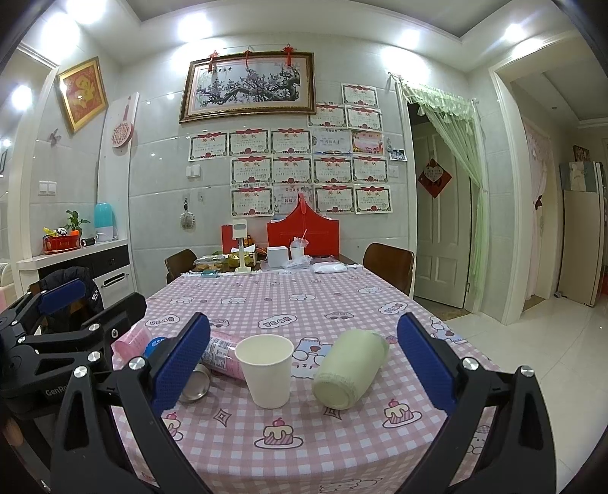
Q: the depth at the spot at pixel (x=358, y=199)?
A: 1539 millimeters.
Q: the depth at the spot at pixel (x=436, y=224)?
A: 2168 millimeters.
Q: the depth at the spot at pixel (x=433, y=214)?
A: 2188 millimeters.
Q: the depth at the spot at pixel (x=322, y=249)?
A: 1344 millimeters.
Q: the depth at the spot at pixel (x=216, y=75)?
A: 1292 millimeters.
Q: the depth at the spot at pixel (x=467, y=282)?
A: 1894 millimeters.
